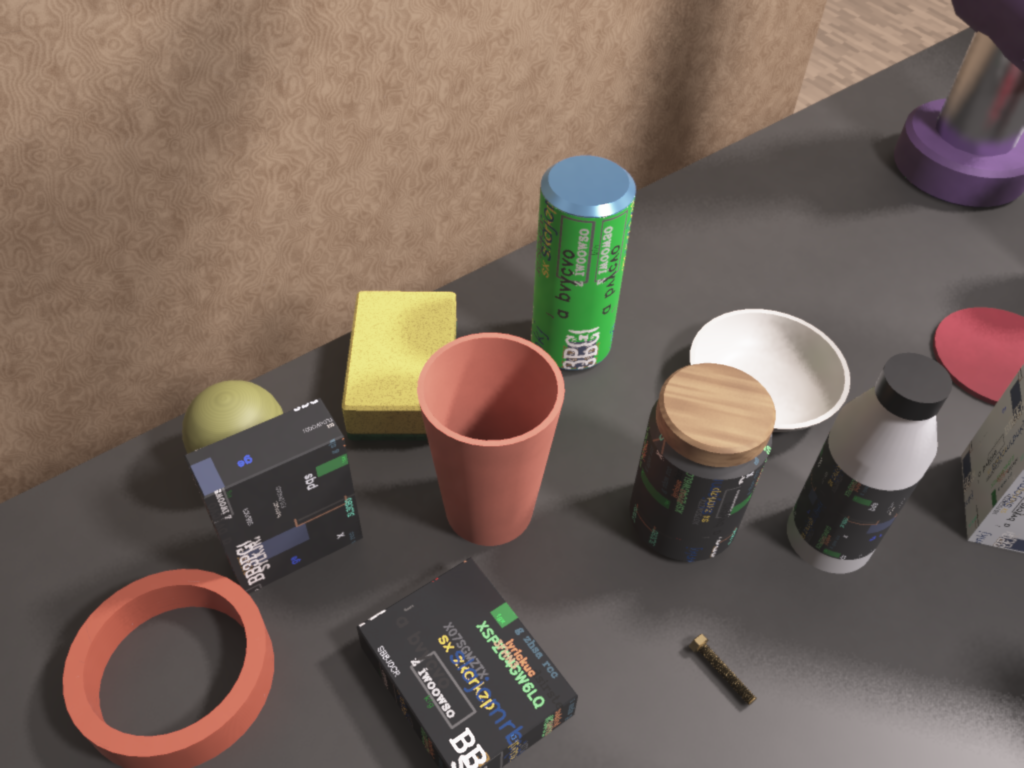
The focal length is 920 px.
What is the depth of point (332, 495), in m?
0.470
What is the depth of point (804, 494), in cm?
49.6
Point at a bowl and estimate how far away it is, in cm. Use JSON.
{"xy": [779, 362], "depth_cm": 60.2}
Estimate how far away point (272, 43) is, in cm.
76.2
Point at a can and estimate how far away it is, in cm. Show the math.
Position in the image: (580, 258)
Edges: (536, 255), (622, 269)
Apparent size = sqrt((622 - 536)^2 + (269 - 255)^2) = 87 px
Real size ≈ 5.1 cm
Depth = focal length * real size / apparent size = 920 * 5.1 / 87 = 53.9 cm
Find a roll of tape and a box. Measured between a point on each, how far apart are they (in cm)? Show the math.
Roll of tape: at (129, 617), depth ≈ 46.8 cm
Box: at (466, 671), depth ≈ 44.0 cm
Offset across the image ≈ 17.3 cm
Depth offset = 46.8 - 44.0 = 2.8 cm
Distance = sqrt(offset across the image^2 + depth offset^2) = sqrt(17.3^2 + 2.8^2) = 17.5 cm
